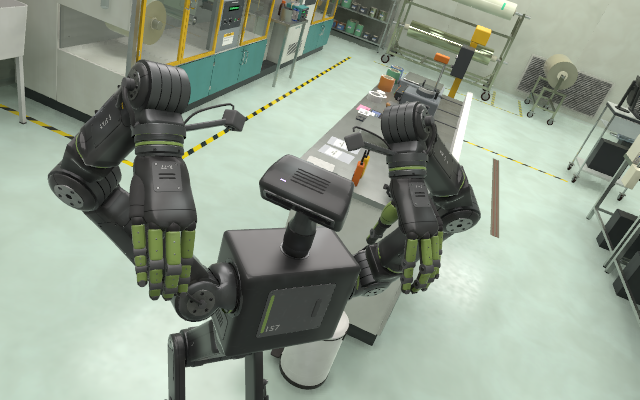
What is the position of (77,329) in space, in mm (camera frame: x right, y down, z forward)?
(-1116, 596, 2249)

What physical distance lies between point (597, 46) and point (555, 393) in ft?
24.701

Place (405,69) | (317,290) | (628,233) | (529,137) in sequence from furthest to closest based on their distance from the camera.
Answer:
(405,69)
(529,137)
(628,233)
(317,290)

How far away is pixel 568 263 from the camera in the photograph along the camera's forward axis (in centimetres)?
415.6

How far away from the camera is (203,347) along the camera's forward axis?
1.341 meters

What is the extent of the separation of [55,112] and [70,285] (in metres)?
1.985

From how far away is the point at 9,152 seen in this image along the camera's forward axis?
10.650ft

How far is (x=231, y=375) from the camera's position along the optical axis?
2.274 metres

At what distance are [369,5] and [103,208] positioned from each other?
30.521 ft

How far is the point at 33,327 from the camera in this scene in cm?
219.3

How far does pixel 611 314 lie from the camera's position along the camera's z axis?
3.663 metres

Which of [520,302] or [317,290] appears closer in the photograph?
[317,290]

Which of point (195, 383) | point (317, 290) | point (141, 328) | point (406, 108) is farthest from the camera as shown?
point (141, 328)

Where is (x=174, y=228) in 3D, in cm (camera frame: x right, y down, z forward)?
(-17.3, 3.4, 58.1)

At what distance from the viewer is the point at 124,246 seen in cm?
89.0

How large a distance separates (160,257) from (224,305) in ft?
1.428

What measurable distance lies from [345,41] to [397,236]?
28.027ft

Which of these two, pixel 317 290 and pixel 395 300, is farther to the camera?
pixel 395 300

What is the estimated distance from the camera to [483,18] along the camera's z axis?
8.741 metres

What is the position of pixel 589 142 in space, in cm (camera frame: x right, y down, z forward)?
(433.2, -92.4, 785.9)

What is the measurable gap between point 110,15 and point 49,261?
5.807 ft

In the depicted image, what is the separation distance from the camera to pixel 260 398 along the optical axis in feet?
5.242

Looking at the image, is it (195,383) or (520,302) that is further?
(520,302)
